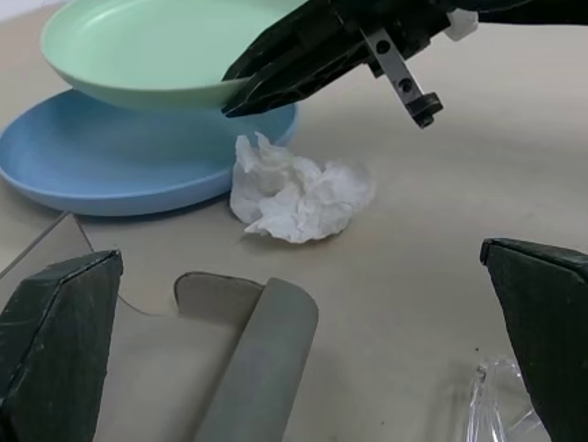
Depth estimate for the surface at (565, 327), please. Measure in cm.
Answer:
8 centimetres or so.
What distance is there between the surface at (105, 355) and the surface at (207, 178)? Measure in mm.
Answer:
187 millimetres or so.
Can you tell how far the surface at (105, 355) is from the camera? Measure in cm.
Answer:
Close to 9 centimetres.
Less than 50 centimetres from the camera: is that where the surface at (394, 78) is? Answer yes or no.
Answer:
yes
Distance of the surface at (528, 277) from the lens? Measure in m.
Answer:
Roughly 0.09 metres.
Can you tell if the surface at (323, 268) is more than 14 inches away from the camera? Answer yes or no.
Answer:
no
